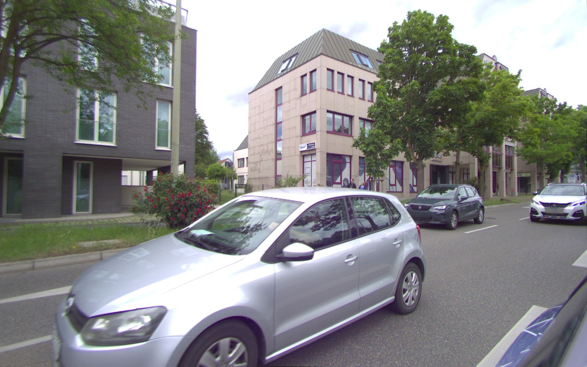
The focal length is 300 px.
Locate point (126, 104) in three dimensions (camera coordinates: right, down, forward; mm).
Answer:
(-8471, -3765, 15719)

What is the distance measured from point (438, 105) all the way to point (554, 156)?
22338mm

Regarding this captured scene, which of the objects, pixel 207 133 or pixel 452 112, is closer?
pixel 452 112

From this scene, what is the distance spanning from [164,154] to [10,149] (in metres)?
6.33

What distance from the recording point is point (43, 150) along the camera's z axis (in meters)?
13.7

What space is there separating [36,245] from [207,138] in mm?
56320

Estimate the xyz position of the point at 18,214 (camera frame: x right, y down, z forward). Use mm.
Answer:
(-12879, 1585, 14412)

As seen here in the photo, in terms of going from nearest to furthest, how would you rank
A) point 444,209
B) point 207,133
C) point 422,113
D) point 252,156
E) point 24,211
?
1. point 444,209
2. point 24,211
3. point 422,113
4. point 252,156
5. point 207,133

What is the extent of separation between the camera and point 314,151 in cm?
2449

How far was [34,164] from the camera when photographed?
13521mm

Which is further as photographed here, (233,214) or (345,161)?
(345,161)

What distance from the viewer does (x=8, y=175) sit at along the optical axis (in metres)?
16.9

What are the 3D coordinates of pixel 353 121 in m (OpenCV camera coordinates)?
(5.42, -4.78, 25.78)

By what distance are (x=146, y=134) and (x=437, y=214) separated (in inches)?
567

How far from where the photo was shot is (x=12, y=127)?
1120cm

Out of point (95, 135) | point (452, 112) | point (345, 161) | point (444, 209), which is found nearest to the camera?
point (444, 209)

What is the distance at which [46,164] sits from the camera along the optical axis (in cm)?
1377

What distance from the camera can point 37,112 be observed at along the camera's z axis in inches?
537

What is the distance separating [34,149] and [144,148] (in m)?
4.51

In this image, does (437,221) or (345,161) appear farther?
(345,161)

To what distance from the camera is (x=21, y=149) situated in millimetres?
13265

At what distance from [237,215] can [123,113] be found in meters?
14.8

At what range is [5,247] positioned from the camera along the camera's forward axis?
220 inches
